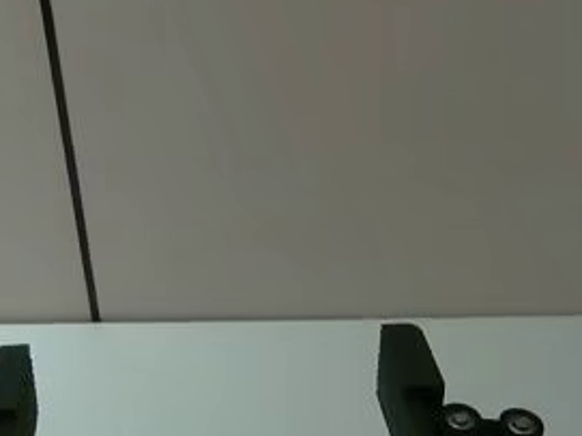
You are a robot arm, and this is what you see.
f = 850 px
depth reading for pixel (275, 333):
17.4in
pixel (314, 76) distance from pixel (99, 325):
7.2in
camera range to pixel (112, 93):
13.5in
